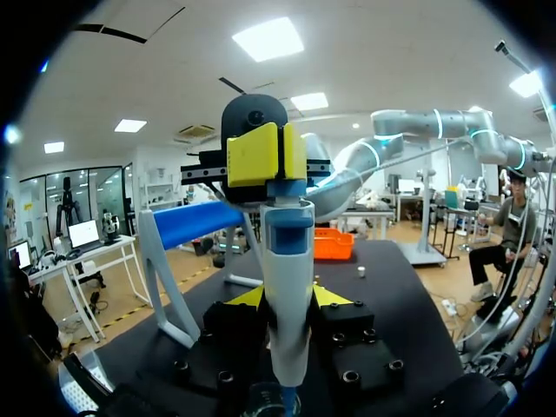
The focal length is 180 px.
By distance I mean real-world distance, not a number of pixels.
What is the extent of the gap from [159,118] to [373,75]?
12.134 ft

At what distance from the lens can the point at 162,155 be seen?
3.997 m

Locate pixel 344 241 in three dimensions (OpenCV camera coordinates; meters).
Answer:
(0.253, 0.104, 0.786)

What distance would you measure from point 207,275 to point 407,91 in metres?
4.251

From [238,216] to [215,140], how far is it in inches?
185.07

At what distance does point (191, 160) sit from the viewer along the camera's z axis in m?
4.978

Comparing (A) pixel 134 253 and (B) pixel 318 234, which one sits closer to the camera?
(B) pixel 318 234

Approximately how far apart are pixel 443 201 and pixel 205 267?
5581mm

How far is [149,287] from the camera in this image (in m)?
0.269

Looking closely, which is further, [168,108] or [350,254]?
[168,108]

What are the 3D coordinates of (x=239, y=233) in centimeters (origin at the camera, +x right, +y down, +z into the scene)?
(-81.2, 26.7, 305.8)

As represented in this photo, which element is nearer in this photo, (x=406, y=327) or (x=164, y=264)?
(x=164, y=264)

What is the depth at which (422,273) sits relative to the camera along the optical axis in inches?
67.57

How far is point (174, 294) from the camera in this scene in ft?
0.777

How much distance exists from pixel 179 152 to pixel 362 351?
5825 millimetres

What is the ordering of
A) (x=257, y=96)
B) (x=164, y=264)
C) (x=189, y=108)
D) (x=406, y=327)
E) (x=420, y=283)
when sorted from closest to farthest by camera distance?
(x=257, y=96) → (x=164, y=264) → (x=406, y=327) → (x=420, y=283) → (x=189, y=108)

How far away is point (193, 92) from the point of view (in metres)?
2.007

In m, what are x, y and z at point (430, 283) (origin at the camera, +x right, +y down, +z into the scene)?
(1.566, 0.723, 1.474)

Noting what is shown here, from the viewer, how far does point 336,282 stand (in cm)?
51.3

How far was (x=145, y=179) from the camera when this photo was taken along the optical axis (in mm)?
3517

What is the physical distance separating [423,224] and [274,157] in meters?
2.745

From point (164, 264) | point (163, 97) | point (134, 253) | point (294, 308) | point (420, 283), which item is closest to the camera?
point (294, 308)

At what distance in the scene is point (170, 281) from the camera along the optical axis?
23.9cm
